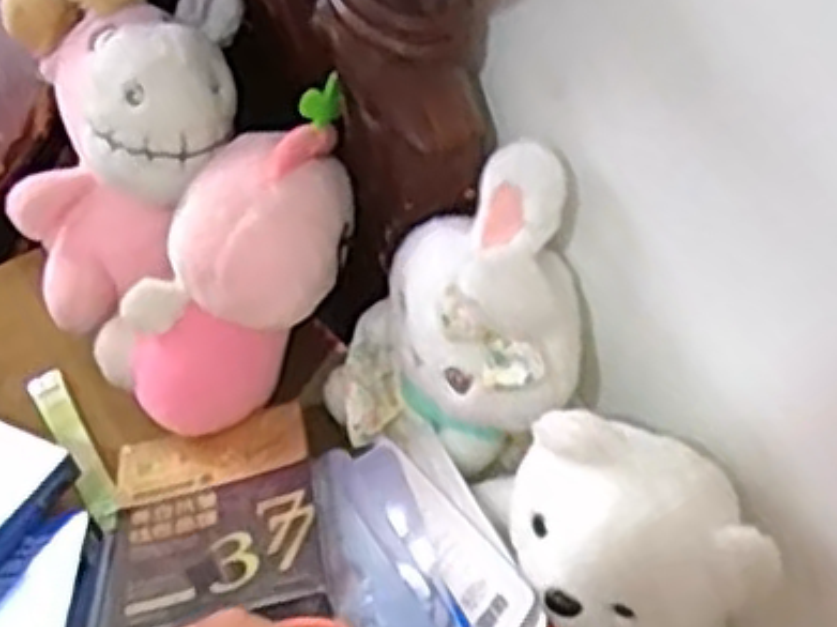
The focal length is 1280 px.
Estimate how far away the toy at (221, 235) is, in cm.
80.8
